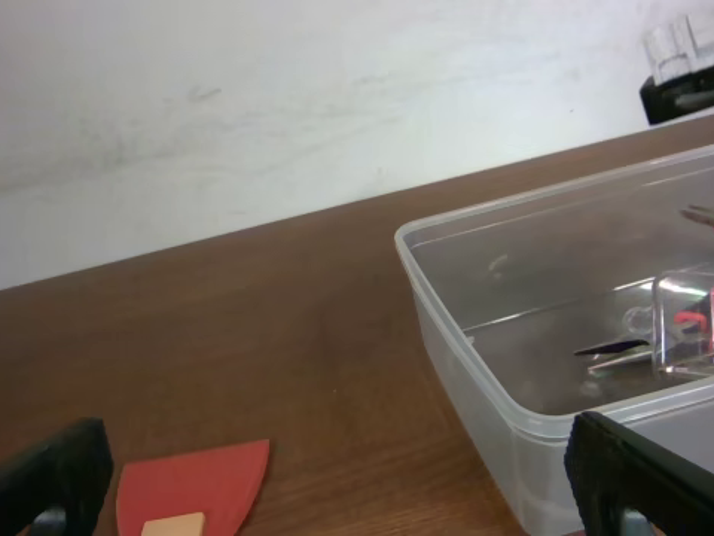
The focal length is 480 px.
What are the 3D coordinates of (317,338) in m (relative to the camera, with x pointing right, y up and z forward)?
(-0.033, -0.059, 0.400)

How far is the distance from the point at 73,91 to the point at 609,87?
0.649 meters

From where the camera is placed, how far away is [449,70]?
1.922 ft

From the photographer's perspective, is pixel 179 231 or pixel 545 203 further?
pixel 179 231

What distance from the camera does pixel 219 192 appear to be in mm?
591

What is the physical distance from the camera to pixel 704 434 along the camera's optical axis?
0.663ft

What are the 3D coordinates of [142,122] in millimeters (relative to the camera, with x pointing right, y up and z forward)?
(-243, 164, 537)

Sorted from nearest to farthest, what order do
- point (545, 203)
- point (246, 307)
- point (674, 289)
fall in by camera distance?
point (545, 203) → point (674, 289) → point (246, 307)

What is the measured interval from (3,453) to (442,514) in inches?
12.64

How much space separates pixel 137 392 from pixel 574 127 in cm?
61.1

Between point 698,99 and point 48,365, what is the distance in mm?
528

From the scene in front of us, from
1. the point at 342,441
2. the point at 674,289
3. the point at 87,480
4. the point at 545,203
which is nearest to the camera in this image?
the point at 87,480

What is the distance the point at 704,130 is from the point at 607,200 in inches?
16.68

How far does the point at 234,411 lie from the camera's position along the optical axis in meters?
0.345

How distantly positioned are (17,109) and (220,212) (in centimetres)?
24.0

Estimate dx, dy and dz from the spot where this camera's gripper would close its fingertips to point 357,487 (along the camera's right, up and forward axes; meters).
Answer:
(0.004, -0.092, 0.182)

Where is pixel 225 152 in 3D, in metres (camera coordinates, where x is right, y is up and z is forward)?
(-0.157, 0.137, 0.572)

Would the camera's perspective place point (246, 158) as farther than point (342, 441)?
Yes

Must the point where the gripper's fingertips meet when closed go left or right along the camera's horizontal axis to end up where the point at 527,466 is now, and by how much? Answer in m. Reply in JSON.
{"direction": "right", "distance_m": 0.075}

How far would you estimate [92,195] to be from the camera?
0.560m

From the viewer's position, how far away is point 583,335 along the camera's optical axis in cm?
35.1

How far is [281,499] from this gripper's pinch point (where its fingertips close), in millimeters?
213

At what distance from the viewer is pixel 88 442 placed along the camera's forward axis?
3.39 inches

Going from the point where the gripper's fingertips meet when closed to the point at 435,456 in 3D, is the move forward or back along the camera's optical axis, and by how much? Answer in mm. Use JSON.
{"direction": "forward", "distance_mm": 191}

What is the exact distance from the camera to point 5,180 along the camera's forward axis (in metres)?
0.533

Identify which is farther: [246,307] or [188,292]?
[188,292]

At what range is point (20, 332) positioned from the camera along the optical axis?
1.611 feet
